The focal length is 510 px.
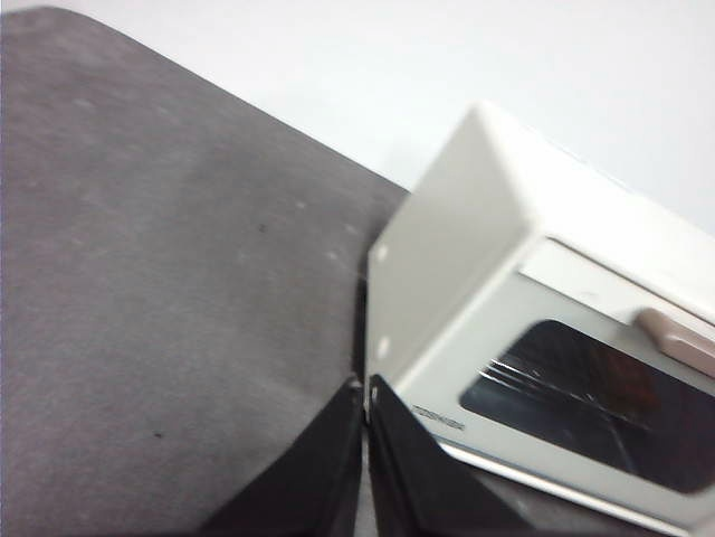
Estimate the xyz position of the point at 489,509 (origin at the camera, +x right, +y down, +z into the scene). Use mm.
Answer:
(17, 32, 69)

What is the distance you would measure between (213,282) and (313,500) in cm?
35.2

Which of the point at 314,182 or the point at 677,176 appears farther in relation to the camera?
the point at 677,176

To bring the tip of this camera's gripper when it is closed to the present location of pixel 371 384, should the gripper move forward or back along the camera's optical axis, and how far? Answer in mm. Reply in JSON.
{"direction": "back", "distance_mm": 19}

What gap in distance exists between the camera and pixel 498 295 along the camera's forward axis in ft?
0.89

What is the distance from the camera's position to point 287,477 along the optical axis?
7.7 cm

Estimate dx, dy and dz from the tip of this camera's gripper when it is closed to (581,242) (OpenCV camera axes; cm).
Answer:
(10.6, -4.0, 11.8)

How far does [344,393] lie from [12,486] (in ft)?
0.71

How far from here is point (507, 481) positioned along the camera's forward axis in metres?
0.40

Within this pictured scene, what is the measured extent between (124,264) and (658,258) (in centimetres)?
35.2

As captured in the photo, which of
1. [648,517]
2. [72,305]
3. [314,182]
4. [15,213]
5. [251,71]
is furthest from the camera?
[251,71]

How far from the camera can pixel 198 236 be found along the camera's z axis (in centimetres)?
43.7

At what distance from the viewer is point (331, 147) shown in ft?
2.38

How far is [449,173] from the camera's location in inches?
15.03

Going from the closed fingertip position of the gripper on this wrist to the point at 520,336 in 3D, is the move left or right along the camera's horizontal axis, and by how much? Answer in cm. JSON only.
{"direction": "right", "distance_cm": 8.8}

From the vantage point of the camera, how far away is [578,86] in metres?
0.65

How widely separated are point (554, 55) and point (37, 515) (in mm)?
670

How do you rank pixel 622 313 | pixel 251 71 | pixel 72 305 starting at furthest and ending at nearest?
pixel 251 71
pixel 72 305
pixel 622 313

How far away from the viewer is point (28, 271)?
32.4 centimetres

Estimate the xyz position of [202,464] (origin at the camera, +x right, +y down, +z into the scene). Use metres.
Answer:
(-0.092, 0.110, 0.288)

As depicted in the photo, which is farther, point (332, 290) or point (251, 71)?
point (251, 71)

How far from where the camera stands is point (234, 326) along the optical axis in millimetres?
379

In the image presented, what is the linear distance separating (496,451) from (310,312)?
18.4 centimetres

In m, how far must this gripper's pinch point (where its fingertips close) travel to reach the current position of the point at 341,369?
0.28

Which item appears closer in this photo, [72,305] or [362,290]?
[72,305]

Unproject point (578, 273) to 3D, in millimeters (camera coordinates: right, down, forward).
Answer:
(108, 2, 260)

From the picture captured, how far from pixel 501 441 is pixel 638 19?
1.753 ft
